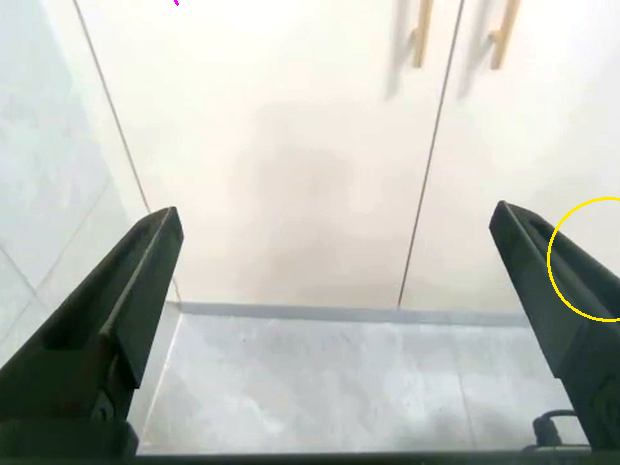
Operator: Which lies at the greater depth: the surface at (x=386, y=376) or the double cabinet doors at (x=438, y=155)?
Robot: The surface at (x=386, y=376) is the more distant one.
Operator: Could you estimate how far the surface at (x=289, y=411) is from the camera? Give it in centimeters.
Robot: I'd say 71.7 centimeters.
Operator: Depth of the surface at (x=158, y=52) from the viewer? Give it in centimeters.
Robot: 44.8 centimeters or so.
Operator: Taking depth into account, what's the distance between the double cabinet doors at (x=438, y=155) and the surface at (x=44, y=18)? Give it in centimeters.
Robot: Close to 45.9 centimeters.
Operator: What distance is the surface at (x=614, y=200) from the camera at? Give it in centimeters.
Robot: Depth: 56.3 centimeters.
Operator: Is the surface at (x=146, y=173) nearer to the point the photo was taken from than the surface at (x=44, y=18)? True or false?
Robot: False.
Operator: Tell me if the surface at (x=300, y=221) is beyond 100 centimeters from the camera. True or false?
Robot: False.
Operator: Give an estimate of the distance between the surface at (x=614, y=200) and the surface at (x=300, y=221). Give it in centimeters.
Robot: ~42.5 centimeters
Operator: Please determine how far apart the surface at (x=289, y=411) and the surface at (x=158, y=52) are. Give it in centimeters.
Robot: ~58.2 centimeters
